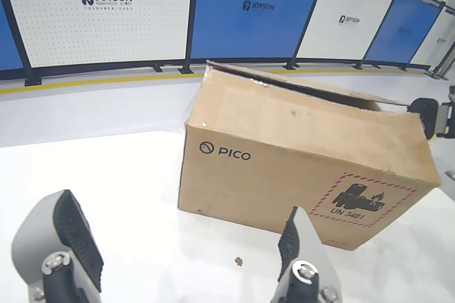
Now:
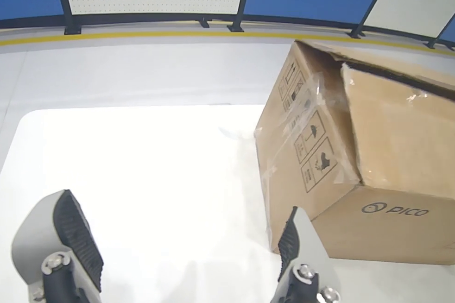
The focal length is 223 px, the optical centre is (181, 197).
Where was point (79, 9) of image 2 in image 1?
[38, 62]
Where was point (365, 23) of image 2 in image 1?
[297, 56]
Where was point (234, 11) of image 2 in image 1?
[182, 56]
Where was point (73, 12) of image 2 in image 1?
[32, 65]
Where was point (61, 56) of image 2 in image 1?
[23, 105]
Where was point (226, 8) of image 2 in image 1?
[175, 54]
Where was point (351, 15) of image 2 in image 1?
[284, 50]
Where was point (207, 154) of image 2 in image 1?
[147, 172]
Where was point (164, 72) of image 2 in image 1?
[123, 112]
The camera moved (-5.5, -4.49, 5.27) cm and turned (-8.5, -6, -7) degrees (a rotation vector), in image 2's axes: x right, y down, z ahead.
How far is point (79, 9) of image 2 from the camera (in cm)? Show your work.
In image 1: (38, 62)
Lens distortion: too large to triangulate
Depth ≈ 172.5 cm
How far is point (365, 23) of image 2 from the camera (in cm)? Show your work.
In image 1: (297, 56)
Lens distortion: too large to triangulate
Depth ≈ 224.8 cm
